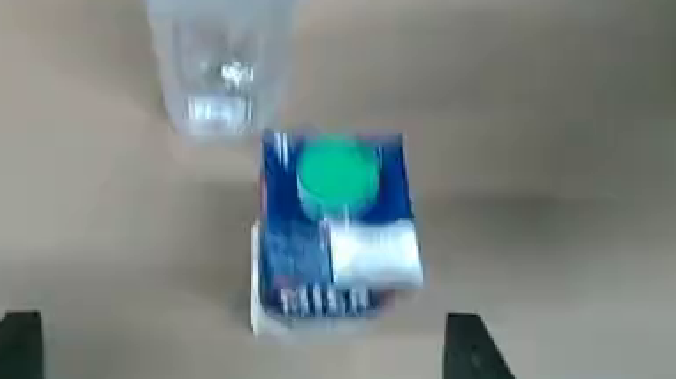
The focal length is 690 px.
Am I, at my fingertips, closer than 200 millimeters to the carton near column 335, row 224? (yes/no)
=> Yes.
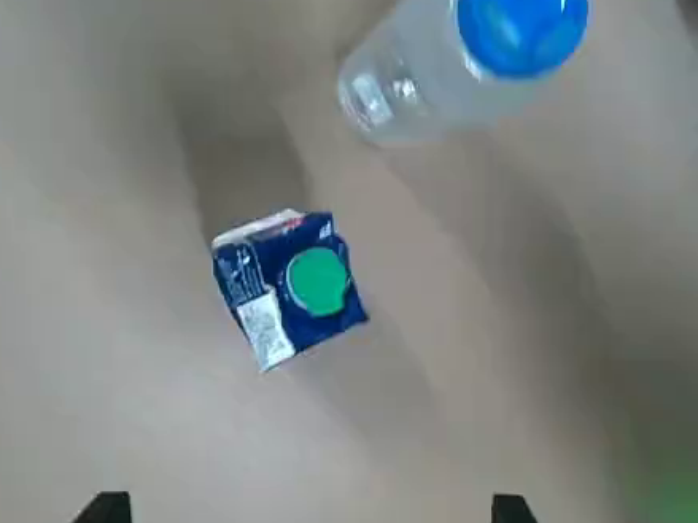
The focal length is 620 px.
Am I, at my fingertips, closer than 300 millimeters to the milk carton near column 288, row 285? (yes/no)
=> Yes.
